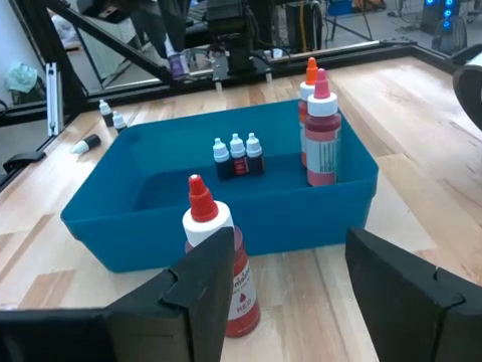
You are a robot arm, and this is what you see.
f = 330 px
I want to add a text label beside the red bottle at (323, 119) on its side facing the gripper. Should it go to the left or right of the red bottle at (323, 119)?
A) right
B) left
B
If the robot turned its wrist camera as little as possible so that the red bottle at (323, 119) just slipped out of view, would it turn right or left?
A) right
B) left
B
